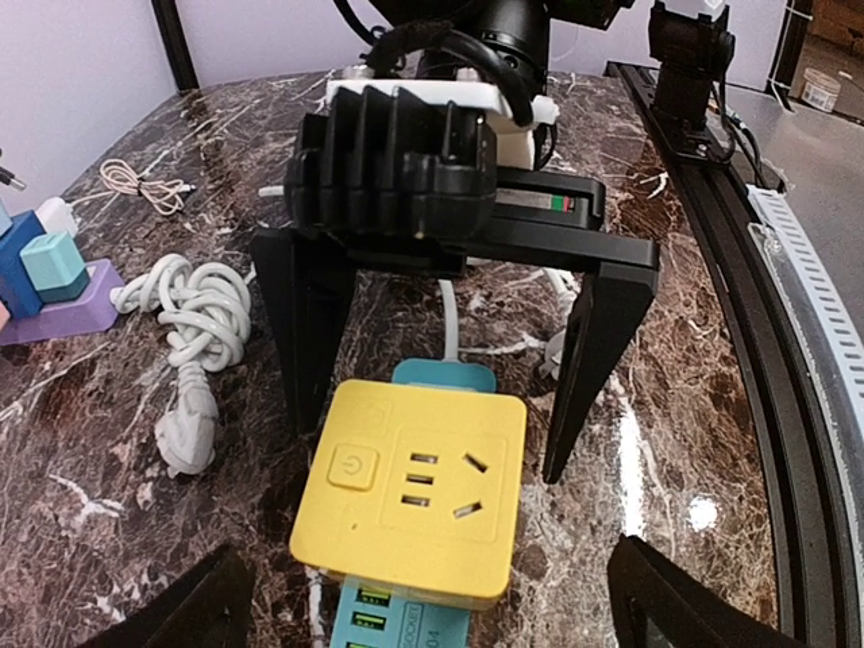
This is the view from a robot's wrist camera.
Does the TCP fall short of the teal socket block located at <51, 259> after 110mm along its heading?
Yes.
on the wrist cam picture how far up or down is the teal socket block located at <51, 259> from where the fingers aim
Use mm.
Nudge it 29mm up.
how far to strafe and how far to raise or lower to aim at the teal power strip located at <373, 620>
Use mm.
Move 20mm to the left and 71mm down to align with the teal power strip located at <373, 620>.
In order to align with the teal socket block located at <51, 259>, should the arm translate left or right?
From what I can see, left.
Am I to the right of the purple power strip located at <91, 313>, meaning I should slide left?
Yes.
